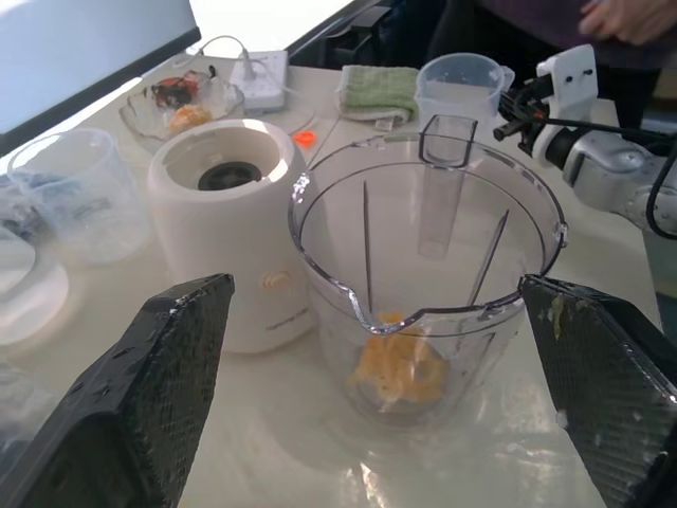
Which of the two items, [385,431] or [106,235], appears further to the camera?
[106,235]

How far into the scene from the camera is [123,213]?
433mm

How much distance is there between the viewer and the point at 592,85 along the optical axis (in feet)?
1.267

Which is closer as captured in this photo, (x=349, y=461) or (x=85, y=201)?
(x=349, y=461)

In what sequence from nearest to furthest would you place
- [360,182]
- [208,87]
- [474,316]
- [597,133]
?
[474,316]
[360,182]
[597,133]
[208,87]

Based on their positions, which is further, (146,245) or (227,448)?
(146,245)

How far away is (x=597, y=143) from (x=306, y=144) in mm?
355

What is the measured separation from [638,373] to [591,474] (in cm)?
2.5

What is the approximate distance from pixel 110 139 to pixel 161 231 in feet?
0.607

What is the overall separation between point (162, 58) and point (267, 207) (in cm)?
83.6

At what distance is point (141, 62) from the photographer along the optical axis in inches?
34.20

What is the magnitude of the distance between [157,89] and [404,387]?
58.8cm

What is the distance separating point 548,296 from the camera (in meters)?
0.087

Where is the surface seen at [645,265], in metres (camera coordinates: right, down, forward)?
(0.304, 0.011, 0.399)

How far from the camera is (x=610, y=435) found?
0.068 m

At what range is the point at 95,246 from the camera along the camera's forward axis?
1.395 feet

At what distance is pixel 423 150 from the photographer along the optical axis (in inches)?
9.80

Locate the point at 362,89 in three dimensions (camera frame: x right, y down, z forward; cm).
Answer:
(4.0, -24.9, 62.4)

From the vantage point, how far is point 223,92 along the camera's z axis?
0.618 meters

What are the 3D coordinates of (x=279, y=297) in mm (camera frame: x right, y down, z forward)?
(-42, 33, 315)

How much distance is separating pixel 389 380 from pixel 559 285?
0.601 ft

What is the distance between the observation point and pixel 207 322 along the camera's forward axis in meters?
0.085

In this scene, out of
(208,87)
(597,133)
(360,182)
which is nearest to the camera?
(360,182)
